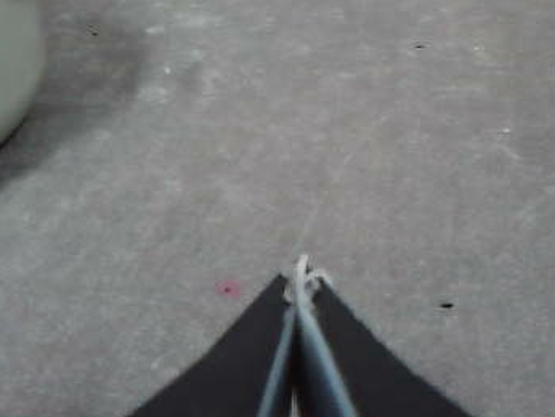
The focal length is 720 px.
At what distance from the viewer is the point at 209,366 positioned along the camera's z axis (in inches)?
3.74

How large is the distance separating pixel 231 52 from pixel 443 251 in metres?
0.226

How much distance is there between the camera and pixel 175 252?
318 mm

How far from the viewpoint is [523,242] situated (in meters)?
0.321

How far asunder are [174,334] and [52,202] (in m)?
0.106

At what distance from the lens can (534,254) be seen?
315 millimetres

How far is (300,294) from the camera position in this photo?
0.119 meters

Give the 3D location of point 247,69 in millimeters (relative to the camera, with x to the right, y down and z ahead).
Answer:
(-19, -89, 457)

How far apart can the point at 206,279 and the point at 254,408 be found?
22.1 centimetres

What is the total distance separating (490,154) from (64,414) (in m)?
0.241

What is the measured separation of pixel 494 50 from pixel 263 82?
0.529 ft

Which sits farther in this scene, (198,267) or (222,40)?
(222,40)

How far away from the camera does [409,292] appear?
0.975ft

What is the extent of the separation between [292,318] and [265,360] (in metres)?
0.017

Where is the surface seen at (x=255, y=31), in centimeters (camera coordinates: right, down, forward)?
(-1.5, -12.5, 50.2)

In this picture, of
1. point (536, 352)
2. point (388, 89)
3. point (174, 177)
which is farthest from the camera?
point (388, 89)

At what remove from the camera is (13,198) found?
34.9cm

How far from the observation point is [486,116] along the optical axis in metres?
0.409

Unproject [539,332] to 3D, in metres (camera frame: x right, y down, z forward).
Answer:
(0.101, 0.048, 0.280)

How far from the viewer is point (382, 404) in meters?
0.086

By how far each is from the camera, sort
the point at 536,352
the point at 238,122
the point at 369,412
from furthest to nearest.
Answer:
1. the point at 238,122
2. the point at 536,352
3. the point at 369,412

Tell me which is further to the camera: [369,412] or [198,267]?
[198,267]

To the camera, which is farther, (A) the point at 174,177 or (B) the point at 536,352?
(A) the point at 174,177
